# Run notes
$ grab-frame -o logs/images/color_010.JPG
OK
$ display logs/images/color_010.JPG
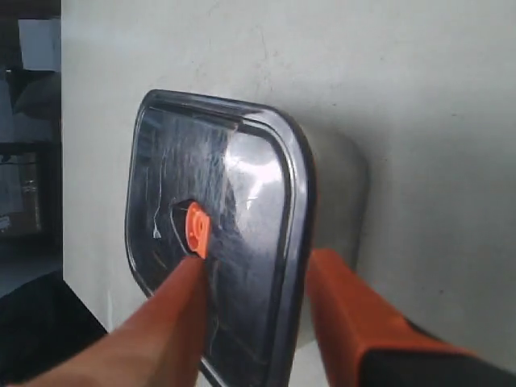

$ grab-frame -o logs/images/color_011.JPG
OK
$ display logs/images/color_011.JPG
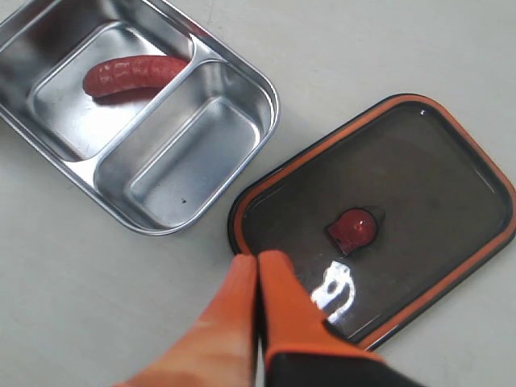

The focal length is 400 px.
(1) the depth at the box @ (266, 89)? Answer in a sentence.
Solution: The photo places the box @ (266, 89) at a depth of 31.4 cm.
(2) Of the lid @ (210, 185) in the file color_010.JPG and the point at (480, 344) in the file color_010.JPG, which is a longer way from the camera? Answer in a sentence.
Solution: Between the lid @ (210, 185) in the file color_010.JPG and the point at (480, 344) in the file color_010.JPG, the more distant from the lens is the lid @ (210, 185) in the file color_010.JPG.
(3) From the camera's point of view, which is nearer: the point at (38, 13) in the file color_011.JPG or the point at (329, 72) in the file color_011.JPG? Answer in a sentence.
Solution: The point at (38, 13) in the file color_011.JPG and the point at (329, 72) in the file color_011.JPG differ in depth, and the closer of them is the point at (38, 13) in the file color_011.JPG.
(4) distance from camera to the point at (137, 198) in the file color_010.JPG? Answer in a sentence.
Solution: The camera sees the point at (137, 198) in the file color_010.JPG at a depth of 33.0 cm.
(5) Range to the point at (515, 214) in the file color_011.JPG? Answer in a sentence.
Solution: The depth of the point at (515, 214) in the file color_011.JPG is 33.7 cm.
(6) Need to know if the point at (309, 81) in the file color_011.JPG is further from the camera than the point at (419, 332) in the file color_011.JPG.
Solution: yes
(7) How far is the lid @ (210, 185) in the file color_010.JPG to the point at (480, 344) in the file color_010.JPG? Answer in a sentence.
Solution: Going straight from the lid @ (210, 185) in the file color_010.JPG to the point at (480, 344) in the file color_010.JPG covers 15.8 cm.
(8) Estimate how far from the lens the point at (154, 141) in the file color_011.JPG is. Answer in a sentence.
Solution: The camera is separated from the point at (154, 141) in the file color_011.JPG by 34.5 cm.
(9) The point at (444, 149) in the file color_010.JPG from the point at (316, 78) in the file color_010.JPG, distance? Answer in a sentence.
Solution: The segment joining the point at (444, 149) in the file color_010.JPG and the point at (316, 78) in the file color_010.JPG has a length of 10.4 cm.
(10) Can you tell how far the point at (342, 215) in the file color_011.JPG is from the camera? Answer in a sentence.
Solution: Relative to the camera, the point at (342, 215) in the file color_011.JPG sits at a depth of 33.9 cm.
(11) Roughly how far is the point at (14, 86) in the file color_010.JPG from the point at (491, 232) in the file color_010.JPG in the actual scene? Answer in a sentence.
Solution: The actual distance between the point at (14, 86) in the file color_010.JPG and the point at (491, 232) in the file color_010.JPG is close to 222.5 cm.
